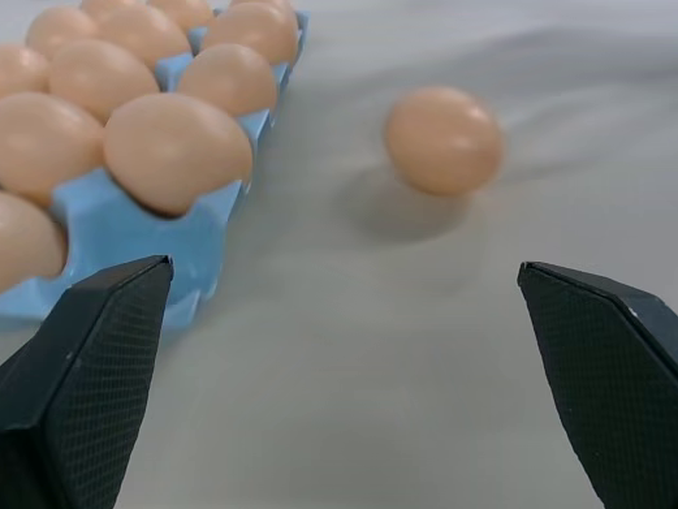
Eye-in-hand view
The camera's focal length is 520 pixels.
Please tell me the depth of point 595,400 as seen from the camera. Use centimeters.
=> about 7.9 cm
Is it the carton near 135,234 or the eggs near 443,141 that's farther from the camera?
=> the eggs
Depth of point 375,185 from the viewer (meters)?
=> about 0.194 m
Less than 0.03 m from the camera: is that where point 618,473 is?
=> no
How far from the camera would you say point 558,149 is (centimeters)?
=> about 21.1 cm
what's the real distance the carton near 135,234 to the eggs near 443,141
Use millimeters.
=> about 100 mm
